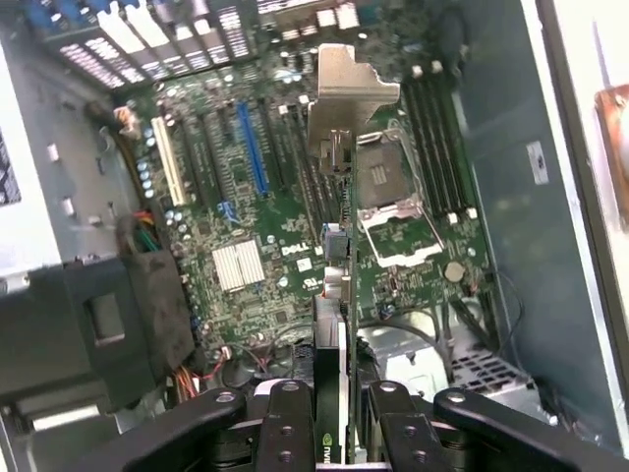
Operator: Tell me the distance from the viewpoint to the surface at (417, 20). Tell me briefly.
Robot: Estimated at 387 millimeters.
Operator: In this image, which is closer: the CPU socket at (393, 202) or the surface at (548, 231)? Tell me briefly.
Robot: That would be the surface at (548, 231).
Operator: What's the z-distance of the surface at (173, 186) from the camera? Tell me briefly.
Robot: Roughly 371 millimeters from the viewpoint.
Operator: depth of the motherboard at (246, 265)
Tell me briefly.
Robot: 381 millimeters, roughly.
Operator: Between the black duct at (118, 316) and the gpu at (332, 334), which is further from where the shot was taken? Tell me briefly.
Robot: The more distant is the black duct.
Operator: Find the distance between the surface at (29, 327) and the camera. Tell me briefly.
Robot: It's about 240 millimeters away.
Operator: Please report the distance between the lens and the surface at (16, 289). Tell me briefly.
Robot: Depth: 240 millimeters.
Operator: The surface at (153, 101) — depth? Tell me briefly.
Robot: The surface at (153, 101) sits about 381 millimeters away.
